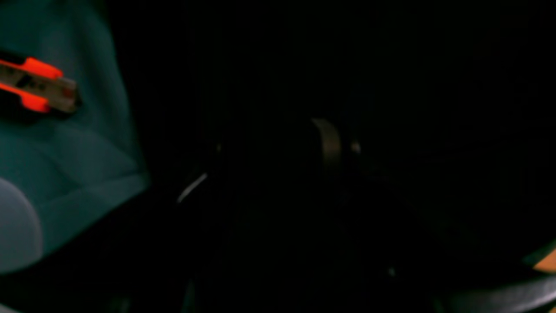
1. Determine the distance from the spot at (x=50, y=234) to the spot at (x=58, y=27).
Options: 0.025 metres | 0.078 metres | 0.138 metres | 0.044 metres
0.138 metres
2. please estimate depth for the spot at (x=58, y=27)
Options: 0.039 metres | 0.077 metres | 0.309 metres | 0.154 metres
0.154 metres
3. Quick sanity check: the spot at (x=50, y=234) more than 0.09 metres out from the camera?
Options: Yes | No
Yes
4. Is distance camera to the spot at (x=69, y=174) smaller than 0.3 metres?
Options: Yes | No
Yes
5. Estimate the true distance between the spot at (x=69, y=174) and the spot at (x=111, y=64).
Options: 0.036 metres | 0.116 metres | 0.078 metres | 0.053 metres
0.078 metres
